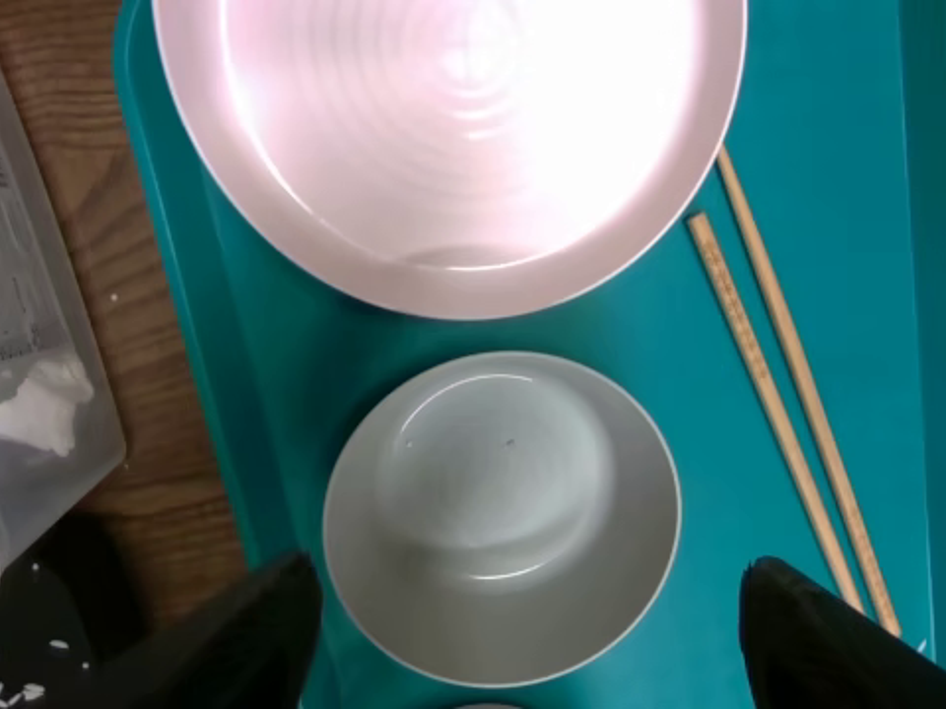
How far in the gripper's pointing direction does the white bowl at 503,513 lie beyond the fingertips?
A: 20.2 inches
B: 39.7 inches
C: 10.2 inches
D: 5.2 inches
D
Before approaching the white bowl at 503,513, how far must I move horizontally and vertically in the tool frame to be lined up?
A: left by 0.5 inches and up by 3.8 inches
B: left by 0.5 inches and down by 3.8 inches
B
